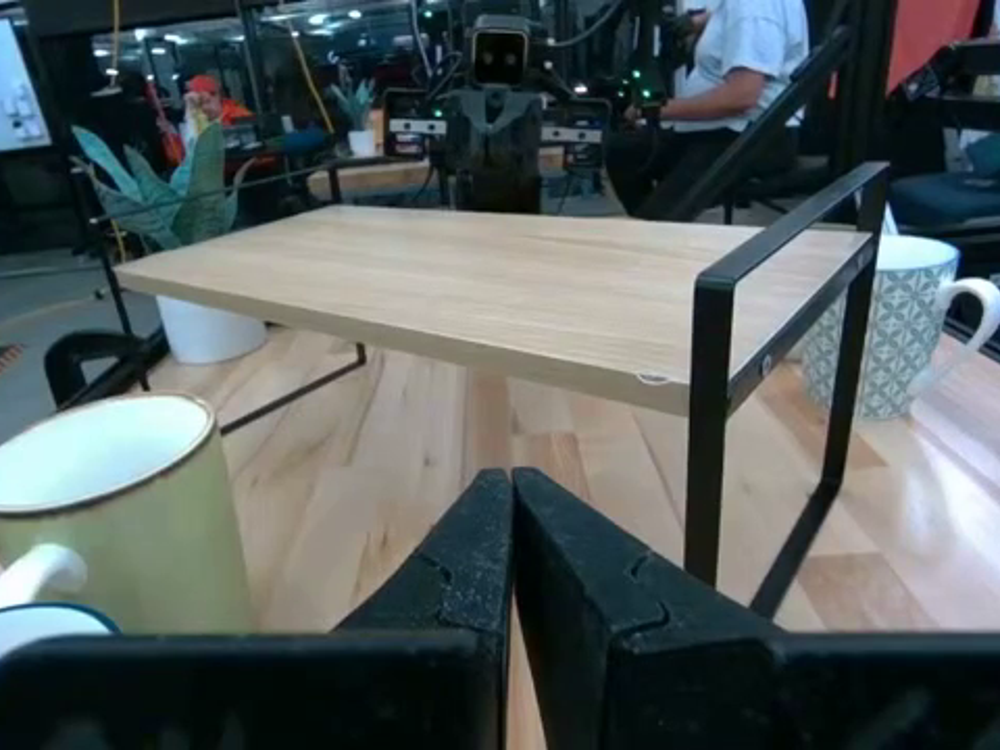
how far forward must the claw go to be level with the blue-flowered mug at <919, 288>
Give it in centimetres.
~29.7 centimetres.
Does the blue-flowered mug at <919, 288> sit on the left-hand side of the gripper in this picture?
No.
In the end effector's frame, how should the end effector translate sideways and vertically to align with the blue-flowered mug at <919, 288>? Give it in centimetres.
Right: 27.1 centimetres; down: 2.9 centimetres.
